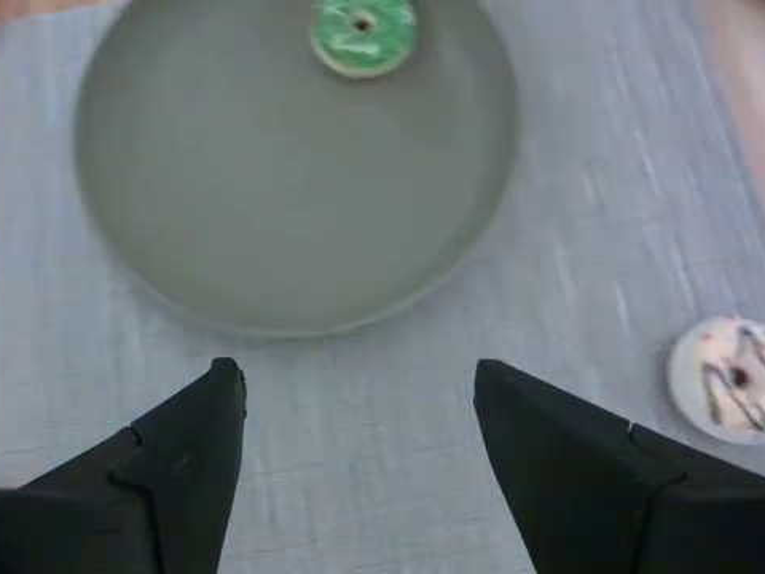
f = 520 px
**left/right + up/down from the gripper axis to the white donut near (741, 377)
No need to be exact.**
right: 16 cm / down: 5 cm

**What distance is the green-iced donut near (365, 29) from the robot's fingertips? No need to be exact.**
19 cm

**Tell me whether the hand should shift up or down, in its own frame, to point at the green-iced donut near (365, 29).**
up

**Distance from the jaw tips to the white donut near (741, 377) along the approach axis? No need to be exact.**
8 cm

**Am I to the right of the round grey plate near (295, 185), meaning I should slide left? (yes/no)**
yes

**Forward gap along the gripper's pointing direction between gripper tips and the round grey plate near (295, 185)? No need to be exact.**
15 cm

